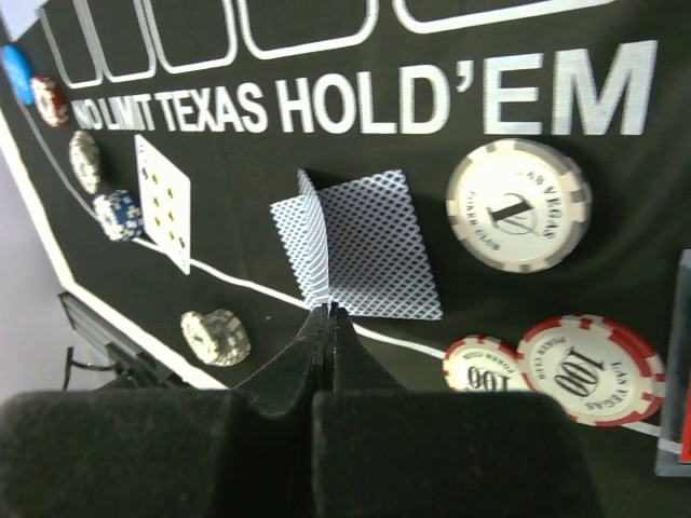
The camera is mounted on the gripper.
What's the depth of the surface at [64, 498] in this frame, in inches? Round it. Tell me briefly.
The surface at [64, 498] sits 1 in from the camera.
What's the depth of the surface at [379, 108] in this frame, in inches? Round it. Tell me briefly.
The surface at [379, 108] sits 6 in from the camera.
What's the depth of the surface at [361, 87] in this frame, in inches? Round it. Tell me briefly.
The surface at [361, 87] sits 6 in from the camera.
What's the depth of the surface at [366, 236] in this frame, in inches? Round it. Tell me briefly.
The surface at [366, 236] sits 7 in from the camera.
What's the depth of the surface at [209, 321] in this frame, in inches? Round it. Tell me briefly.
The surface at [209, 321] sits 11 in from the camera.
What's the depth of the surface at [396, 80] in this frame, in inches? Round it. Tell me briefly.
The surface at [396, 80] sits 6 in from the camera.
